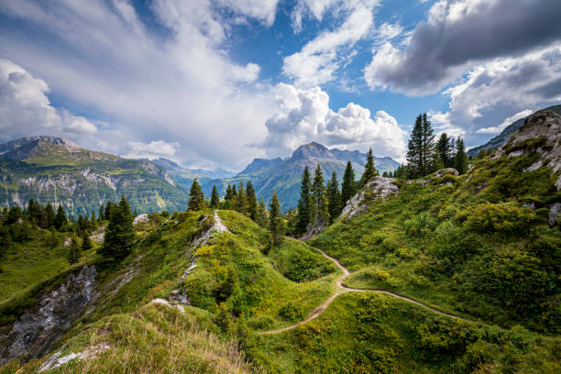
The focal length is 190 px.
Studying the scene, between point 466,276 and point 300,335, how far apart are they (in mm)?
14760

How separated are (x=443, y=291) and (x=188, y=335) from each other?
19.7 meters

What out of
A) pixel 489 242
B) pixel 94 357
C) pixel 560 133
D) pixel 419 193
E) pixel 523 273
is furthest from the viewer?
pixel 419 193

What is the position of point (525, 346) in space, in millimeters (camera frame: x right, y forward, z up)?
(13585, 10359, -8811)

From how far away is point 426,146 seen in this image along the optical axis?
47.4m

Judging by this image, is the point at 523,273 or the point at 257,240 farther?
the point at 257,240

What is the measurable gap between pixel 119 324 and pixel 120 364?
10.9 ft

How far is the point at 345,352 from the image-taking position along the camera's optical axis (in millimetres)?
13469

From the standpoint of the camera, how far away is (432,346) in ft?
40.6

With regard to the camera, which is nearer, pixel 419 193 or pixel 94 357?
pixel 94 357

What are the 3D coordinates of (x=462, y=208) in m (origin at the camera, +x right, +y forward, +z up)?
(22.56, 23.19, -2.67)

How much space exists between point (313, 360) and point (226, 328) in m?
6.38

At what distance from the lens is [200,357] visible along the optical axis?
7.91m

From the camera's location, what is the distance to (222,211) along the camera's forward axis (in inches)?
1292

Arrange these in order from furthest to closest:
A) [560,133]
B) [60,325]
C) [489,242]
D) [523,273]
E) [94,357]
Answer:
[60,325] > [560,133] > [489,242] > [523,273] > [94,357]

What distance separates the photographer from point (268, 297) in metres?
20.0

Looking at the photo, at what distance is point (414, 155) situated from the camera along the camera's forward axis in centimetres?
4959

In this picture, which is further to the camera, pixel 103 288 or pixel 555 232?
pixel 103 288

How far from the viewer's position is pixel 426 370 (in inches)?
463

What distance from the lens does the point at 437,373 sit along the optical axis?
11.4 meters

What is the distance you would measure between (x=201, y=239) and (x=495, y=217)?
31.7 metres

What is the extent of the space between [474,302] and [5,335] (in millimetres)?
51234

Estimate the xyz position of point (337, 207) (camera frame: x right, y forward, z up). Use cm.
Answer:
(1703, 5559, -613)
